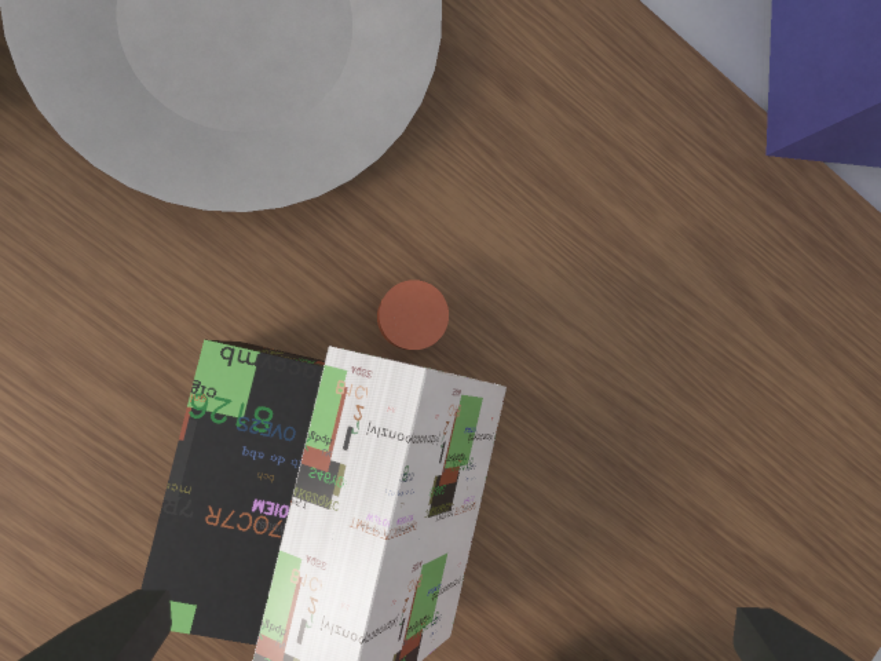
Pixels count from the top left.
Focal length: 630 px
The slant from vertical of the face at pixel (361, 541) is 60 degrees.
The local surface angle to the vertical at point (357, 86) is 66 degrees.
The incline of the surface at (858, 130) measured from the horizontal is 90 degrees.
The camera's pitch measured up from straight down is 8 degrees.
